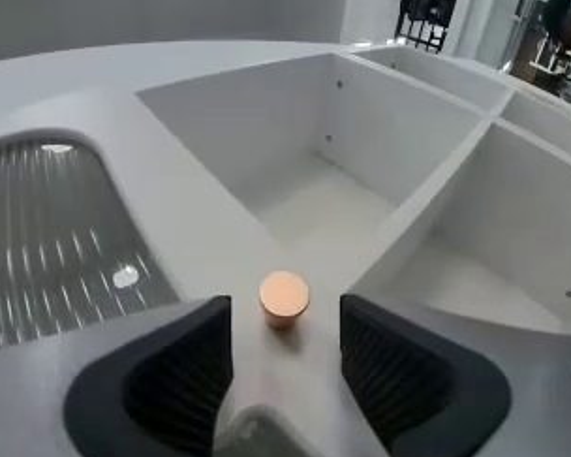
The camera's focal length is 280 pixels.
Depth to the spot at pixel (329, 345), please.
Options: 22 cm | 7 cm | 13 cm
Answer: 13 cm
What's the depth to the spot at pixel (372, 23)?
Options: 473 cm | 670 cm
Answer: 473 cm
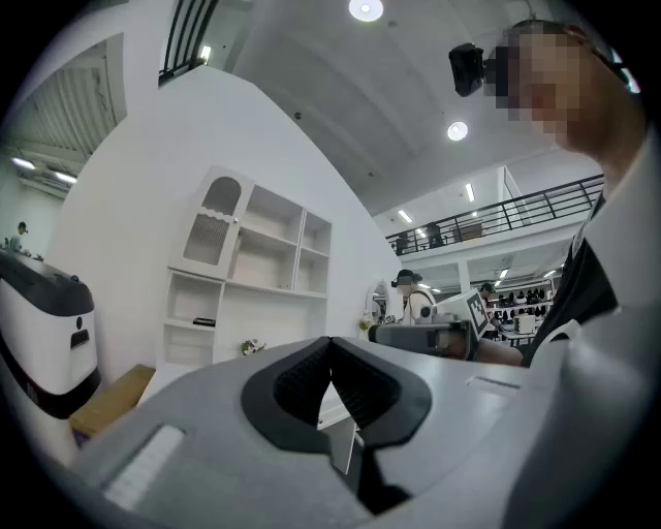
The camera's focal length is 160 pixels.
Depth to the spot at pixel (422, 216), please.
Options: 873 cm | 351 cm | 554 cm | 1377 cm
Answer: 554 cm
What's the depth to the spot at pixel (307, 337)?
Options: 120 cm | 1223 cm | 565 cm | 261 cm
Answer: 120 cm
